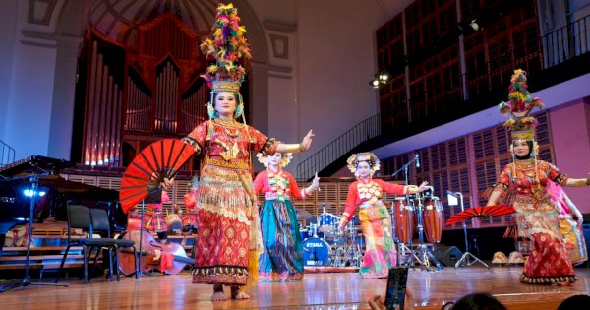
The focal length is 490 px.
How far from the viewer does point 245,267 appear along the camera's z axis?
3373 mm

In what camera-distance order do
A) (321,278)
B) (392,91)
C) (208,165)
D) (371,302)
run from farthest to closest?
(392,91)
(321,278)
(208,165)
(371,302)

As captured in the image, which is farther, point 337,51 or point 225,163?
point 337,51

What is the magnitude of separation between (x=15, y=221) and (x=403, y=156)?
38.2ft

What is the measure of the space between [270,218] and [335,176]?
27.9ft

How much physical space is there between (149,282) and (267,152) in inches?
99.6

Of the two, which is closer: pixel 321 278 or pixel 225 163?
pixel 225 163

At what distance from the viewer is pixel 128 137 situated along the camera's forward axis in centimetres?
1327

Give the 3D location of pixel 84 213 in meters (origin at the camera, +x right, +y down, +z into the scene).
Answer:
(-2.59, 0.71, 6.00)

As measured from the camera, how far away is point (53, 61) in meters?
12.2

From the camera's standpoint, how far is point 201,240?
11.0 ft

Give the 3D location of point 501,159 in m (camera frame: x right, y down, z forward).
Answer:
(4.95, 0.12, 11.76)

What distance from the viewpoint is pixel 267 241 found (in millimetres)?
5750

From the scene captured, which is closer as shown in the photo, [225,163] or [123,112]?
[225,163]

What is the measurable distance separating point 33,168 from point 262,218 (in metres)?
2.50

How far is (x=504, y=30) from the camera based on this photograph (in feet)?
38.1

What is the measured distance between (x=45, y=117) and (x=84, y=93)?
133 cm

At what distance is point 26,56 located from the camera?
12.0 metres

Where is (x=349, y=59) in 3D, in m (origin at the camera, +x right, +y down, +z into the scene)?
(1.72, -3.00, 15.38)

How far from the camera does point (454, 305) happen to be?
136 cm

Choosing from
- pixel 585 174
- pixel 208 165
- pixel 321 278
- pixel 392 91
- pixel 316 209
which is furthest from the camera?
pixel 392 91

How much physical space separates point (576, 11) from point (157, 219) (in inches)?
372

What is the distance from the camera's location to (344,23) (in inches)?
608
